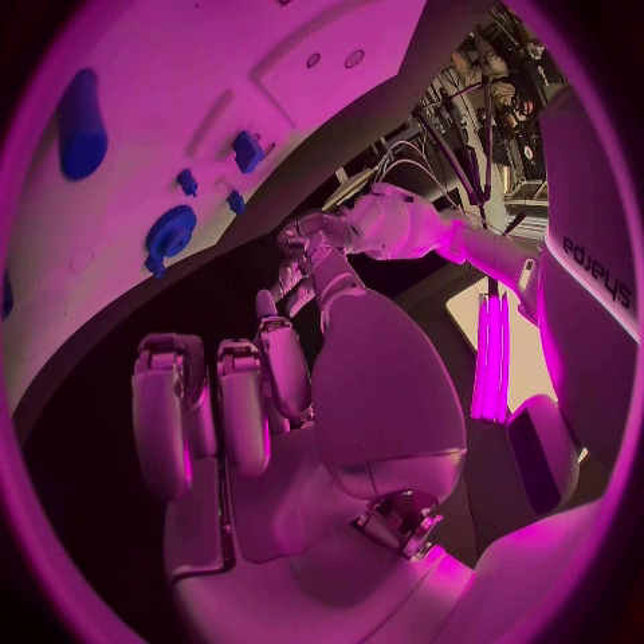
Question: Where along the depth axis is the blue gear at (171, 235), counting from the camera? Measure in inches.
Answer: About 5.6 inches

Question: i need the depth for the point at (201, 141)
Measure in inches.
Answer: About 3.7 inches

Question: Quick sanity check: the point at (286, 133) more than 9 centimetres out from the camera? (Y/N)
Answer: Y

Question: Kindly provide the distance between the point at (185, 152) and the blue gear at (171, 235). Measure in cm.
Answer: About 7.7 centimetres

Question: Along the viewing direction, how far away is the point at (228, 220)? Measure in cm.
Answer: About 28.3 centimetres

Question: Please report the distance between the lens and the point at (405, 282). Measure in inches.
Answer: About 116.4 inches

